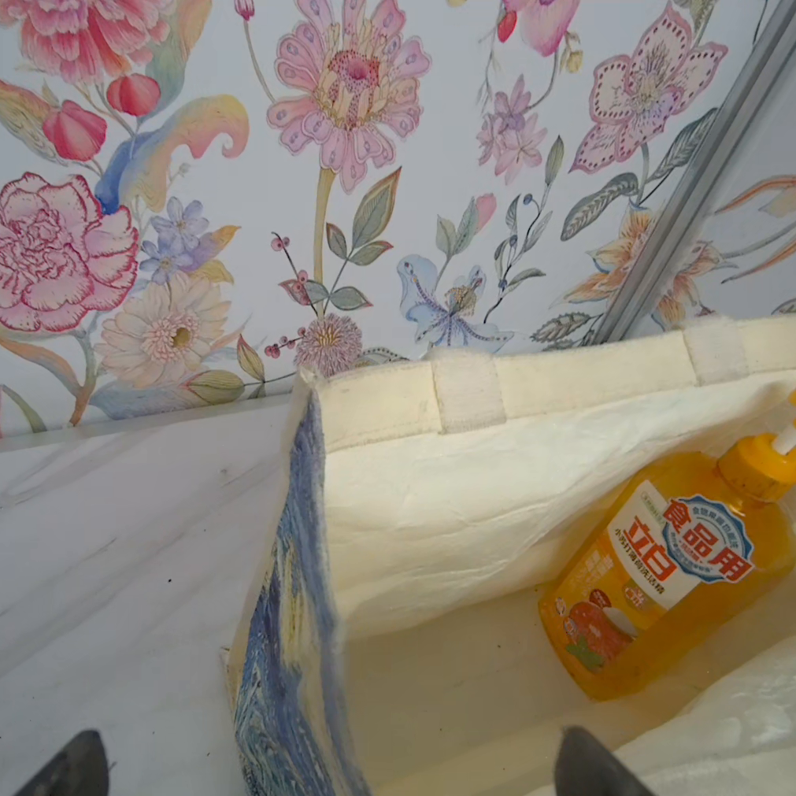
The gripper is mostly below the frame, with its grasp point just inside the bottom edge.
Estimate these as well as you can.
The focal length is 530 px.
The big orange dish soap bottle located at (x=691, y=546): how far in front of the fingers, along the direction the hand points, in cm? 20.1 centimeters
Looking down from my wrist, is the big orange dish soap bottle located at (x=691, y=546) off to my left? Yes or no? no
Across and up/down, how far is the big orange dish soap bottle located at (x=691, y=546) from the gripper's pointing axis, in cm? right 21.5 centimeters, down 9.9 centimeters
